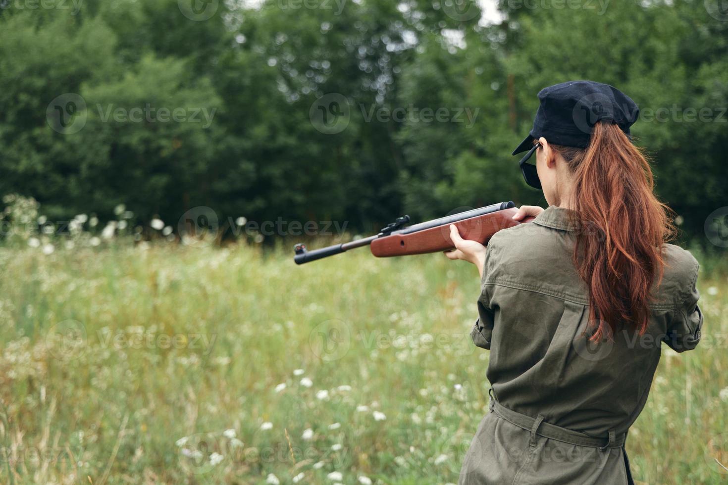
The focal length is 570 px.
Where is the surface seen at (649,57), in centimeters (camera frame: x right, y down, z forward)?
(627, -408, 1250)

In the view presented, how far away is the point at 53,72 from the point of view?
13.1 metres

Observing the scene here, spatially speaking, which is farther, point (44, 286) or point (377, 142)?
point (377, 142)

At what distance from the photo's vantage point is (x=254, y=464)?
11.9 feet

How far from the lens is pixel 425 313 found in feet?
20.6

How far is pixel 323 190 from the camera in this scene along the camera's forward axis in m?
27.7

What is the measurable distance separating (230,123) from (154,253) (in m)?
17.0

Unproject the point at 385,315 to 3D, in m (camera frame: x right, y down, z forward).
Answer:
(0.25, 0.83, 6.49)

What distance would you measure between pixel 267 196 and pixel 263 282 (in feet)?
62.7

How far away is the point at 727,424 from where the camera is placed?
347 centimetres

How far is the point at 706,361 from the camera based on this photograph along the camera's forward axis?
4.44 metres

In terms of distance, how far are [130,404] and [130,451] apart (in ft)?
2.06

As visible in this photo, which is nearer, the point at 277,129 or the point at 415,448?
the point at 415,448

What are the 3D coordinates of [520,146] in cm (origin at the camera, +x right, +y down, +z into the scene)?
(48, -29, 174)

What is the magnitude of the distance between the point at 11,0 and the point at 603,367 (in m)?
8.97

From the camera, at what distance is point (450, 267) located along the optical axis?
9.37 metres

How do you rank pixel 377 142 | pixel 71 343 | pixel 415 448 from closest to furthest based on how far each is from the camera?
pixel 415 448 < pixel 71 343 < pixel 377 142

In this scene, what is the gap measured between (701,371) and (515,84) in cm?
1273

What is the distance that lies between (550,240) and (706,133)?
11.8m

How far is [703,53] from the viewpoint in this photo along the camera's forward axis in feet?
39.7

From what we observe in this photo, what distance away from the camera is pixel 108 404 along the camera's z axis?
13.4 feet

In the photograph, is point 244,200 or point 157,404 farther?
point 244,200

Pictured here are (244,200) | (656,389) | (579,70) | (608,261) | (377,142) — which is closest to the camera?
(608,261)
